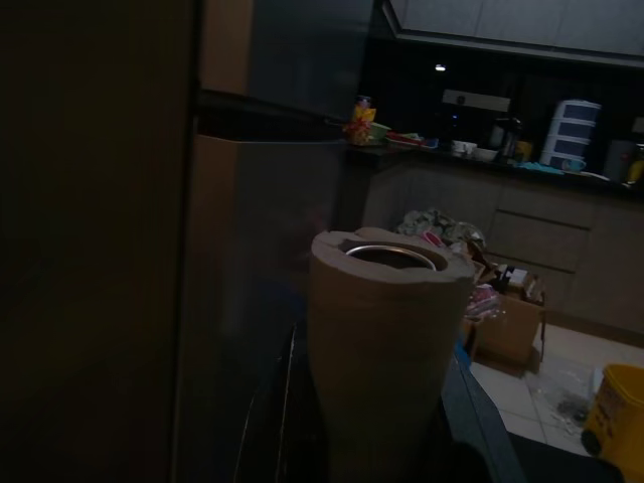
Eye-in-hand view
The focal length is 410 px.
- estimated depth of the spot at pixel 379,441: 0.065 meters.
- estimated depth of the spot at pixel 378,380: 0.063 meters.
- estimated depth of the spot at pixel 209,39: 0.362 meters.
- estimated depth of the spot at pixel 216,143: 0.391 meters.
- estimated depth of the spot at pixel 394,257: 0.072 meters.
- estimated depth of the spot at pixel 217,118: 0.388 meters.
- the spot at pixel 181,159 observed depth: 0.392 meters.
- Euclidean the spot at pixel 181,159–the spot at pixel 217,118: 0.053 meters.
